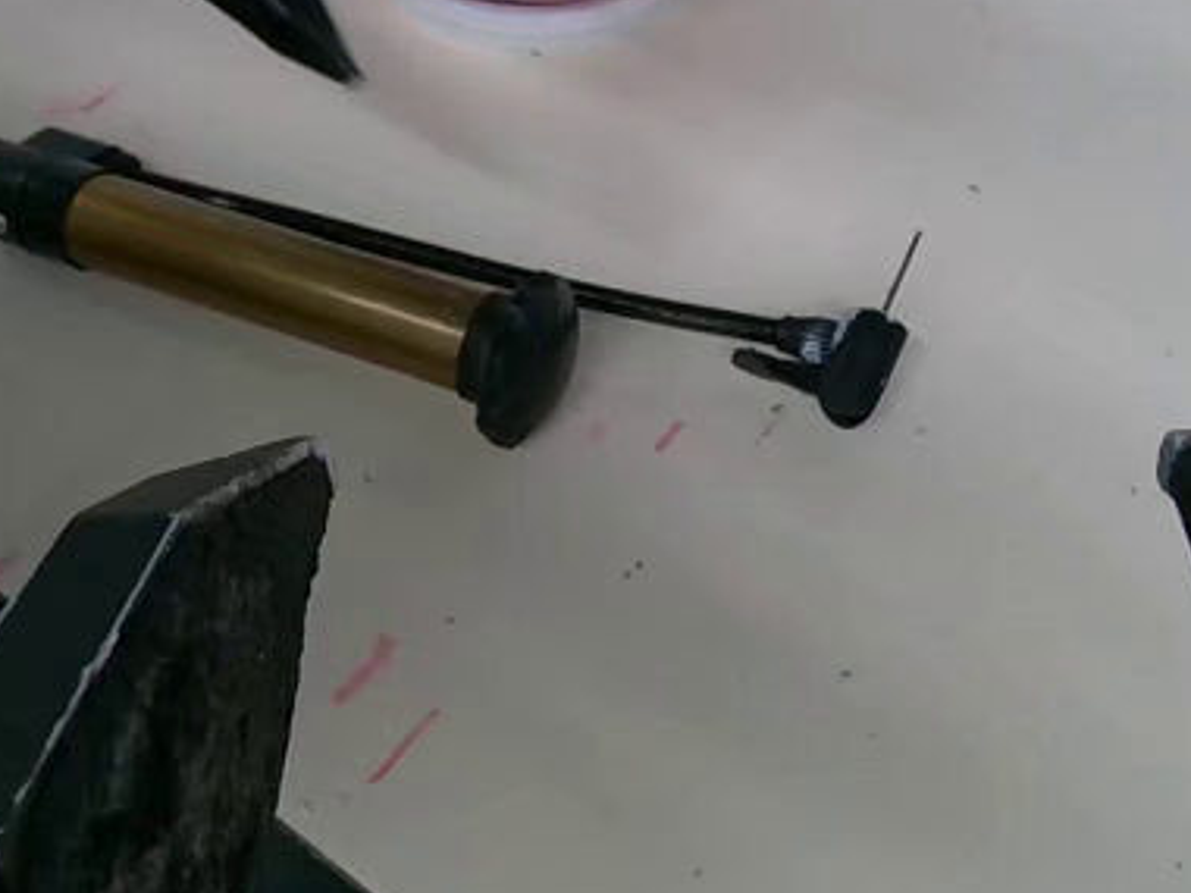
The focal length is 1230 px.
### How broad is the gold tube?
2.5 centimetres.

